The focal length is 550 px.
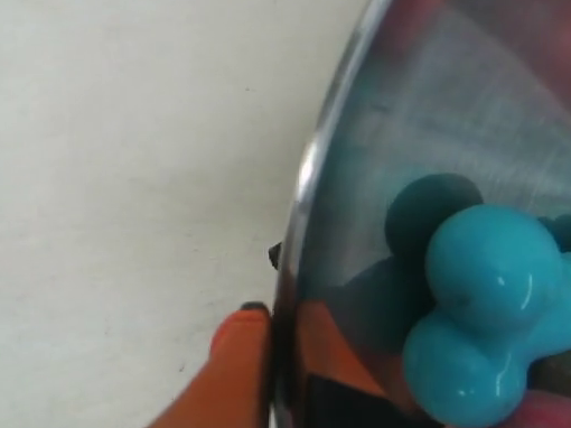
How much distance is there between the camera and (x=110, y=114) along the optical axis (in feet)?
0.586

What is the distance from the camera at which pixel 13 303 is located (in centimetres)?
17.8

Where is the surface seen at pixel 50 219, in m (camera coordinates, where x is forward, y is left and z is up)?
(0.177, 0.075, -0.002)

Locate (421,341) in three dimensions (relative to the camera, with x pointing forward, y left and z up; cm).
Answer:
(13.2, -3.2, -3.0)

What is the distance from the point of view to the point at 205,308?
0.214 meters

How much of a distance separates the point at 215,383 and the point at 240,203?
13.0cm

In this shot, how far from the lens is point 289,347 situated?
9.9 centimetres

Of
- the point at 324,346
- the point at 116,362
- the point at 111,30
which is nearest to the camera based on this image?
the point at 324,346

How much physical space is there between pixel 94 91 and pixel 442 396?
0.134 meters

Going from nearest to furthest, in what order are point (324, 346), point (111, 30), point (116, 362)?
point (324, 346)
point (111, 30)
point (116, 362)

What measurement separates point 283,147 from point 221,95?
1.28 inches

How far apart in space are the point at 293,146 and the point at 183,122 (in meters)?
0.046

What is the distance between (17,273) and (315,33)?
5.23 inches

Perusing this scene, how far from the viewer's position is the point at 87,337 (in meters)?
0.195

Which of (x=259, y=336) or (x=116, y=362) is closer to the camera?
(x=259, y=336)

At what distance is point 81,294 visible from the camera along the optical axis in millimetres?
189

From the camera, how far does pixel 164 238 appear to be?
0.650 feet

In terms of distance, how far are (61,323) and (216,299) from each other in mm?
56

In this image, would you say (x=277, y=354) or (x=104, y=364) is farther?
(x=104, y=364)

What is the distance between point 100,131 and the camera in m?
0.178

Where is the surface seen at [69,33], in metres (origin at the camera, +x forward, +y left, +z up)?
(0.168, 0.066, 0.056)

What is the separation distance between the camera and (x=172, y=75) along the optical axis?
0.607 feet
